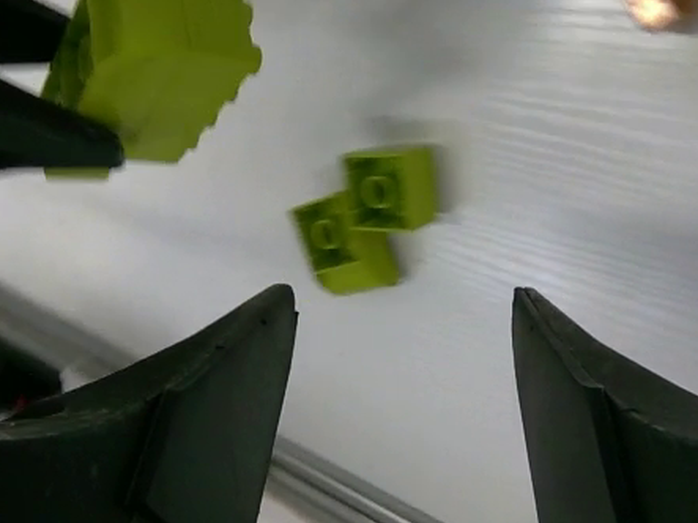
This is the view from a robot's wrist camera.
distance camera the point at column 180, row 233
In millimetres, please.
It's about 378 millimetres away.

Which is further off, the point at column 22, row 180 or the point at column 334, row 134?
Looks like the point at column 22, row 180.

What's the distance to the point at column 167, row 93 from the camera position? In millimetres, please.
Depth: 180 millimetres.

dist the point at column 180, row 233 to the point at column 199, row 407? In millimetres, please.
I get 298 millimetres.

